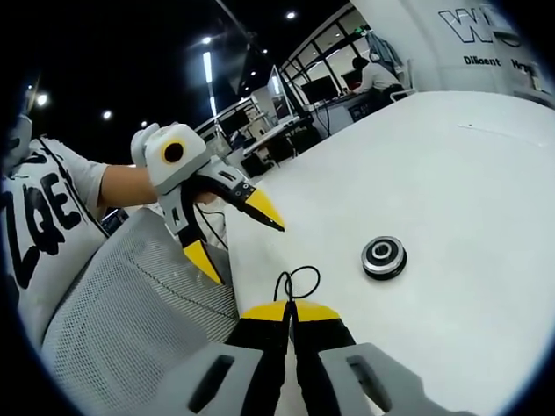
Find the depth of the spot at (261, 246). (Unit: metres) 0.298
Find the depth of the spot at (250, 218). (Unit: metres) 0.409
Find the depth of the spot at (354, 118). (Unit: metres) 1.803
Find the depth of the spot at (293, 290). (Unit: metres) 0.190
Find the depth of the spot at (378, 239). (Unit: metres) 0.160
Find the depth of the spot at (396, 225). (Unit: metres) 0.180
